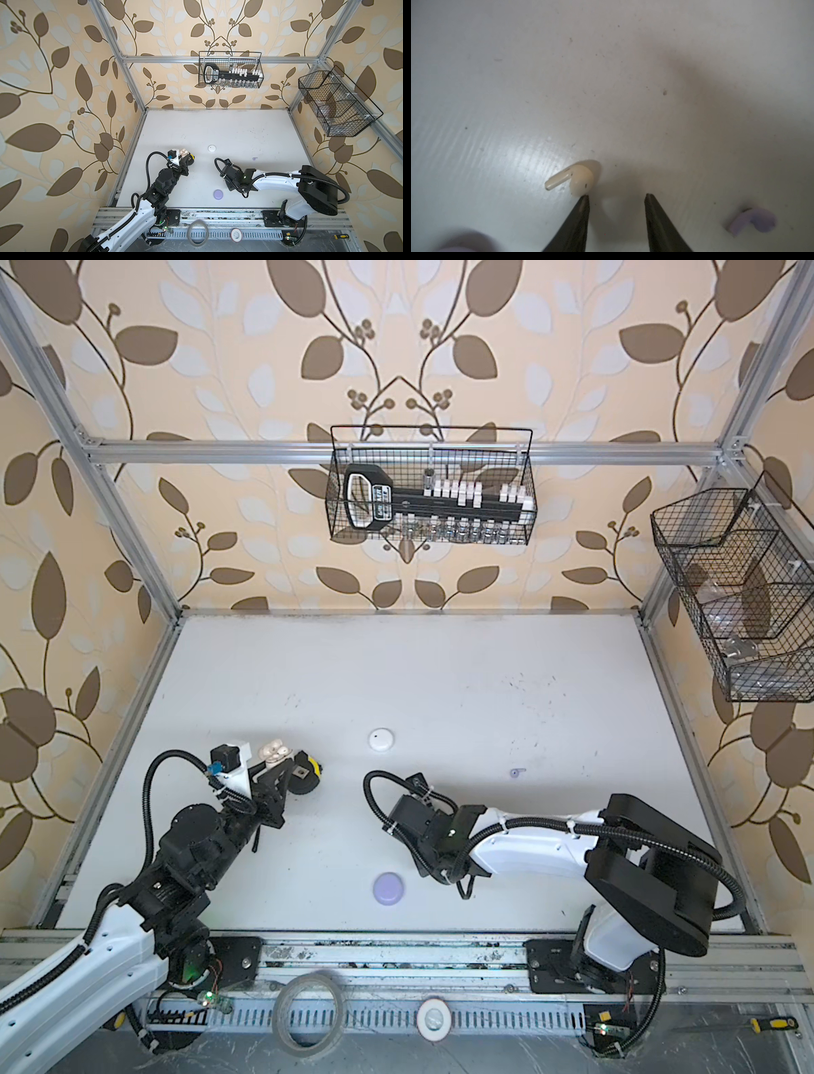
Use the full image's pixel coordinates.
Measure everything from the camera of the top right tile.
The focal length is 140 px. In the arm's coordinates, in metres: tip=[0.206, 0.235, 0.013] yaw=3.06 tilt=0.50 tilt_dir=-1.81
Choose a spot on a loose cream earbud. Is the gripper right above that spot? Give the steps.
Loose cream earbud: pixel (579, 176)
Going straight down, the gripper lands at: (615, 198)
Gap right in the image ≈ -0.024 m
Gap up in the image ≈ 0.017 m
Image right, in the arm's axes = (cos(yaw), sin(yaw)) = (cos(3.06), sin(3.06)) = (-0.997, 0.082)
Image up, in the arm's axes = (-sin(yaw), cos(yaw)) = (-0.082, -0.997)
Move = gap right × image right + gap up × image up = -0.024 × (-0.997, 0.082) + 0.017 × (-0.082, -0.997) = (0.023, -0.019) m
Target = tip + move = (0.206, 0.235) + (0.023, -0.019) = (0.229, 0.216) m
Distance to move = √(0.023² + (-0.019)²) = 0.030 m
Lined up (within 0.02 m)? 0.030 ≥ 0.02, so no
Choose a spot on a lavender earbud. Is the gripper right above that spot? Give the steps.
Lavender earbud: pixel (757, 220)
Going straight down, the gripper lands at: (615, 198)
Gap right in the image ≈ 0.104 m
Gap up in the image ≈ -0.017 m
Image right, in the arm's axes = (cos(yaw), sin(yaw)) = (cos(3.06), sin(3.06)) = (-0.997, 0.082)
Image up, in the arm's axes = (-sin(yaw), cos(yaw)) = (-0.082, -0.997)
Move = gap right × image right + gap up × image up = 0.104 × (-0.997, 0.082) + (-0.017) × (-0.082, -0.997) = (-0.102, 0.025) m
Target = tip + move = (0.206, 0.235) + (-0.102, 0.025) = (0.104, 0.260) m
Distance to move = √((-0.102)² + 0.025²) = 0.105 m
Lined up (within 0.02 m)? 0.105 ≥ 0.02, so no
